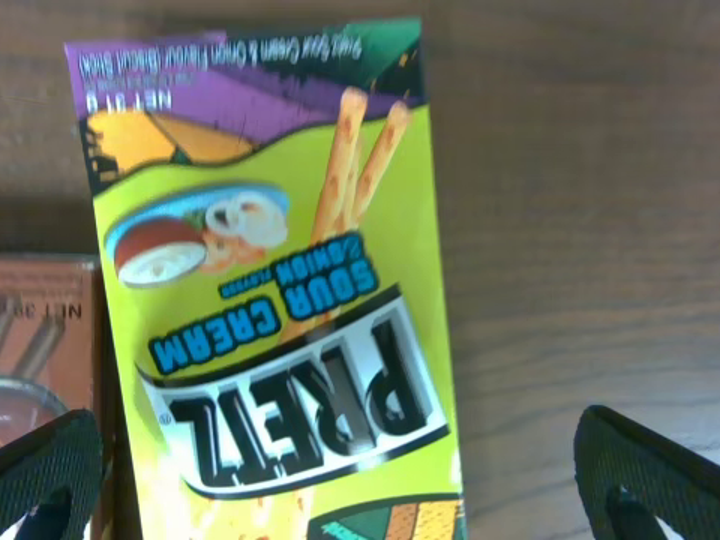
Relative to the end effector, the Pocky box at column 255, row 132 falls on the left.
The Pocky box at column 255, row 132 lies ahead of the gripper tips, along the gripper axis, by 3.9 centimeters.
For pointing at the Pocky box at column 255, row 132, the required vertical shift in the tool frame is up.
